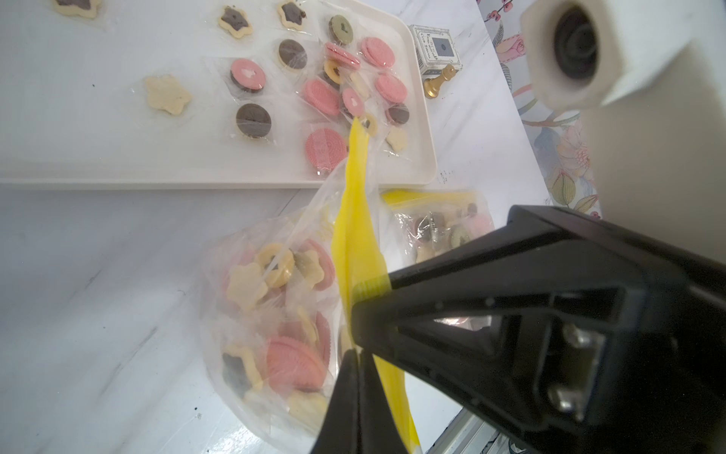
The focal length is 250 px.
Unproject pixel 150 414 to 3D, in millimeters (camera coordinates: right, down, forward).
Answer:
(-146, 126, 177)

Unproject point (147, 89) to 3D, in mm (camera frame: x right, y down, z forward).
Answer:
(-172, -100, 206)

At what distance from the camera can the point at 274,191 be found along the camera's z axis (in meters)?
0.245

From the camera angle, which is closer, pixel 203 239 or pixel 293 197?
pixel 203 239

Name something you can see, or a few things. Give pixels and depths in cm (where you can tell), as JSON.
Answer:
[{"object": "tray", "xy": [98, 153], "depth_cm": 18.4}, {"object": "bag", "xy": [356, 220]}]

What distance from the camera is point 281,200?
247 millimetres

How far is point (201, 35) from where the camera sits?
0.767 ft

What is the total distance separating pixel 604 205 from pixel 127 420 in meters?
0.288

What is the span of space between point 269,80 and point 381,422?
281mm

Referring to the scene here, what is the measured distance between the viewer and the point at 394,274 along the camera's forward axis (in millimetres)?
105

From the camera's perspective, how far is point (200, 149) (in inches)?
8.53

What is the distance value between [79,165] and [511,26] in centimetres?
74.2

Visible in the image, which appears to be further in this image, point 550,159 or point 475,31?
point 550,159

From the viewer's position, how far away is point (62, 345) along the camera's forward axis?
0.533ft

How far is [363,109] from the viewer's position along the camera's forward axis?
0.956 ft

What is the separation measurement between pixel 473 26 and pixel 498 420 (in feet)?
1.991

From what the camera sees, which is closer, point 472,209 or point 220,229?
point 220,229

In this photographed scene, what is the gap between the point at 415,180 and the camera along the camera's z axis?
33.6cm
